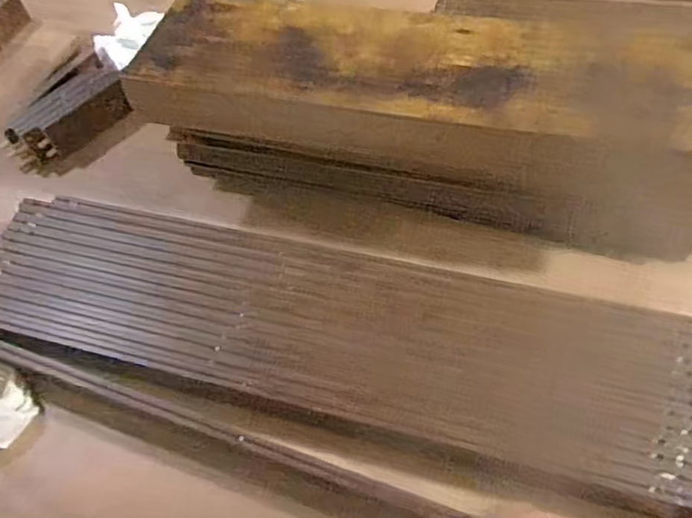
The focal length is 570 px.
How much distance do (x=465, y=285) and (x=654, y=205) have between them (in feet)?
0.768

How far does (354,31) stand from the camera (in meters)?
0.691

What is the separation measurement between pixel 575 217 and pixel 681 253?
0.431 ft

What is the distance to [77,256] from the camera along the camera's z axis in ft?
2.363

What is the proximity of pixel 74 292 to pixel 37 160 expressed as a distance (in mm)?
291

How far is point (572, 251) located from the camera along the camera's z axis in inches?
28.13

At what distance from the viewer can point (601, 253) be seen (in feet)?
2.307

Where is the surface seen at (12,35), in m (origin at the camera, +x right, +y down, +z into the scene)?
(-0.630, -0.423, 1.096)

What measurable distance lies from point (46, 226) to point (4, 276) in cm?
7.9

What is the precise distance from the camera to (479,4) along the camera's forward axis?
97.4cm

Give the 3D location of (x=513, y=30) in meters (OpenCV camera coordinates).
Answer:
(0.199, -0.270, 0.663)

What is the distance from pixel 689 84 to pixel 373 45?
34.8 cm

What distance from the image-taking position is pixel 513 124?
1.904 ft

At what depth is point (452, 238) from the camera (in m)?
0.791

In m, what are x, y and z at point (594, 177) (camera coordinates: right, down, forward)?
(0.299, -0.098, 0.669)

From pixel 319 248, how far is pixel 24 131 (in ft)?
1.589

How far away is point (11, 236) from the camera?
72.5 centimetres

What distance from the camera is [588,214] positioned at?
70.1cm

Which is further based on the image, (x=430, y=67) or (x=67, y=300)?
(x=67, y=300)
